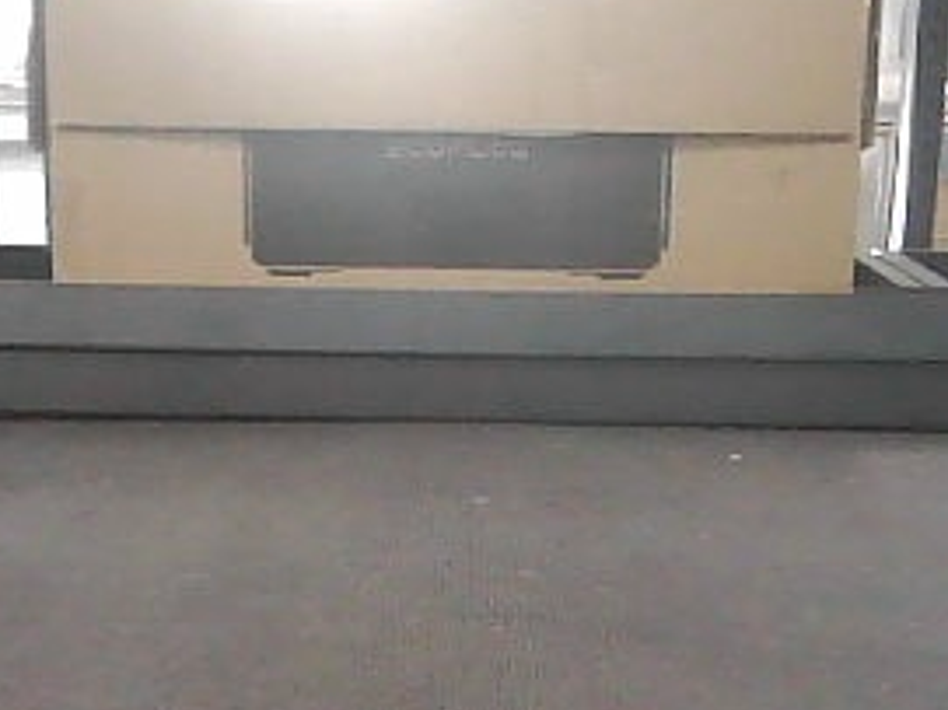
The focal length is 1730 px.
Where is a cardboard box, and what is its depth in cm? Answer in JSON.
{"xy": [613, 99], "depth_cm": 95.6}
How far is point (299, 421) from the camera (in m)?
0.981
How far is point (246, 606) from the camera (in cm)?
69.7
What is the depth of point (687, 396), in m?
0.977
